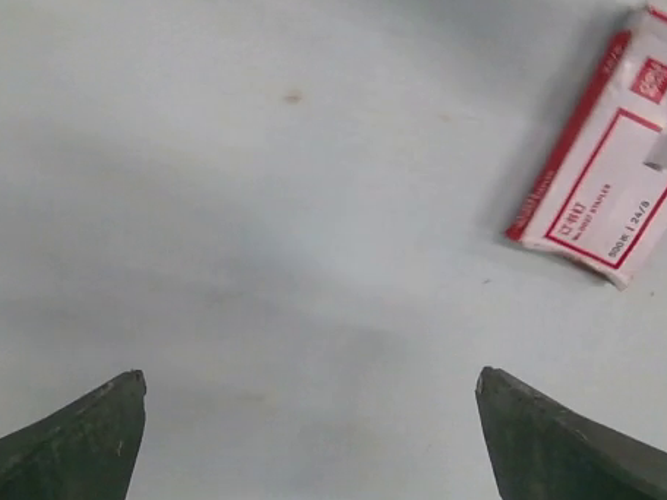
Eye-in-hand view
In the actual world, the flat pink-and-white labelled box at pixel x=641, y=144 is how far from the spot at pixel x=126, y=3 (centimetres)? Leave out the unit. 16.2
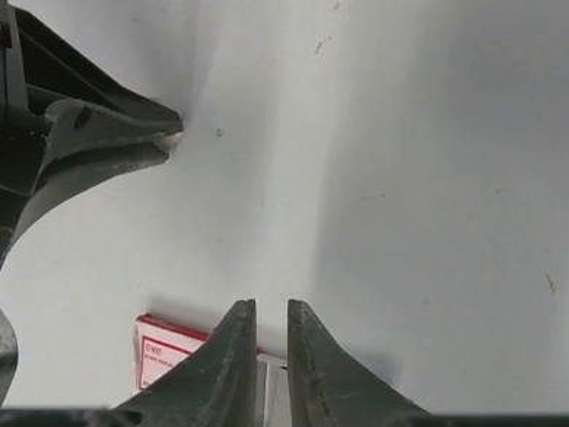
In the actual world, the spot at pixel x=558, y=391 is how far from the spot at pixel x=37, y=0 (centimetres)? Leave out the unit. 32.6
